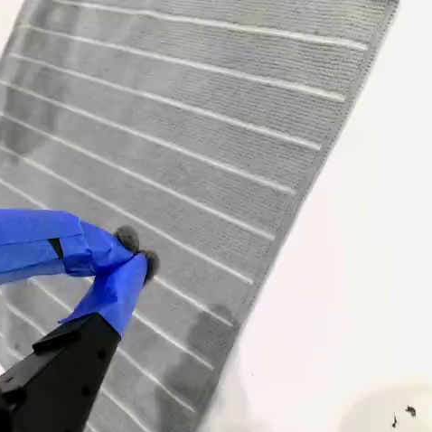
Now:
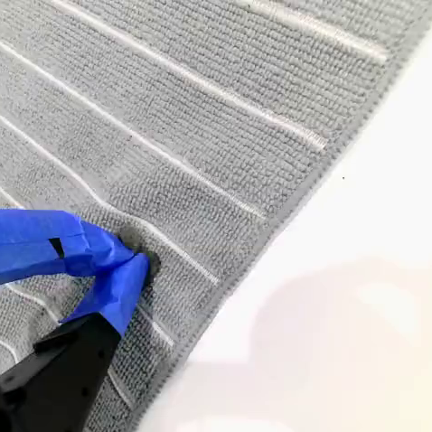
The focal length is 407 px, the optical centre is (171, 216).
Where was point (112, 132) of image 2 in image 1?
[204, 163]
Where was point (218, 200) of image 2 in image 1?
[279, 191]
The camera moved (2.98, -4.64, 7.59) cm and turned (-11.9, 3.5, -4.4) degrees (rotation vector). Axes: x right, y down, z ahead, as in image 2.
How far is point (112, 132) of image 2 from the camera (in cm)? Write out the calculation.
Same point in image 1: (204, 163)
Lens distortion: small
With the camera's turn undone = (204, 163) rotated by (11.9, -3.5, 4.4) degrees = (188, 76)
Disparity in x = 188 - 112 = 76 px
Pixels from centre = 188 - 171 = 17 px
Depth = (focal length * move right - pixels from centre * move ahead) / disparity = (407 * 2.98 - 17 * 7.59) / 76 = (1212.86 - 129.03) / 76 = 1083.83 / 76 = 14.3 cm
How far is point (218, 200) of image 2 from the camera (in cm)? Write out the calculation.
Same point in image 1: (279, 191)
Lens distortion: small
With the camera's turn undone = (279, 191) rotated by (11.9, -3.5, 4.4) degrees = (261, 113)
Disparity in y = 113 - 200 = -87 px
Pixels from centre = 113 - 216 = -103 px
Depth = (focal length * move down - pixels from centre * move ahead) / disparity = (407 * (-4.64) - (-103) * 7.59) / (-87) = (-1888.48 - (-781.77)) / (-87) = -1106.71 / (-87) = 12.7 cm
